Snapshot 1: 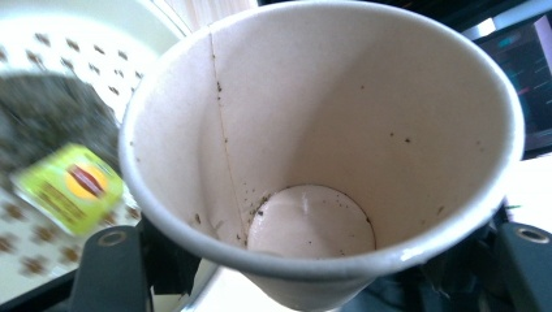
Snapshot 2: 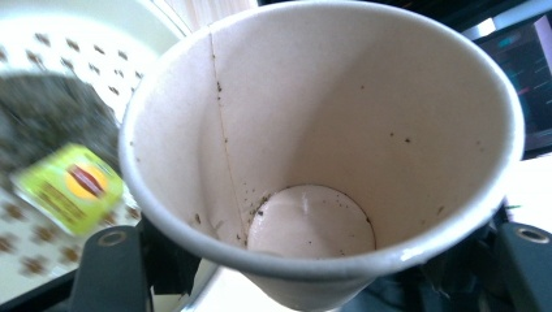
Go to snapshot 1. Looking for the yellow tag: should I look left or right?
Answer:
left
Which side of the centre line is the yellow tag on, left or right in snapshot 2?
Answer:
left
